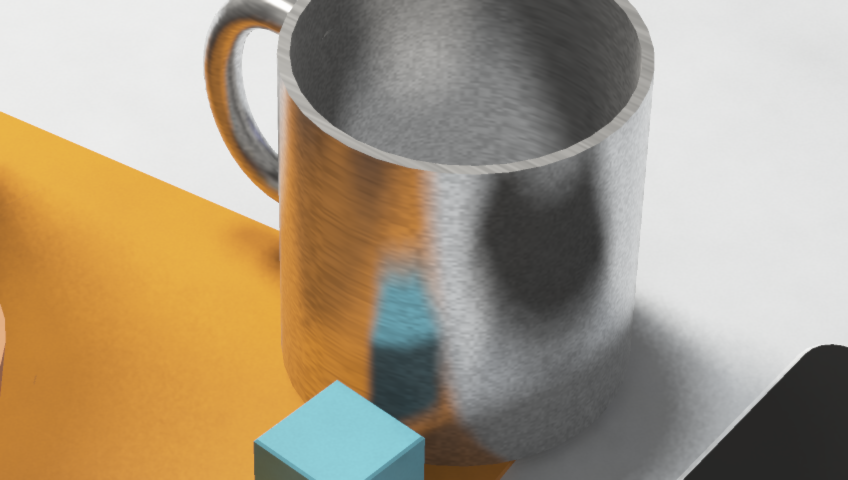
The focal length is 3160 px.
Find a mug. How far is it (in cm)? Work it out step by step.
Pixel: (451, 253)
Edges: (279, 233), (639, 233)
Span in the image = 639 - 279 = 360 px
Real span: about 8.8 cm
Depth = focal length * real span / span in the image = 3160 * 8.8 / 360 = 77.2 cm
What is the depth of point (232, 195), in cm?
85.5
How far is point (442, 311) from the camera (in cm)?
74.3
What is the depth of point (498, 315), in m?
0.745
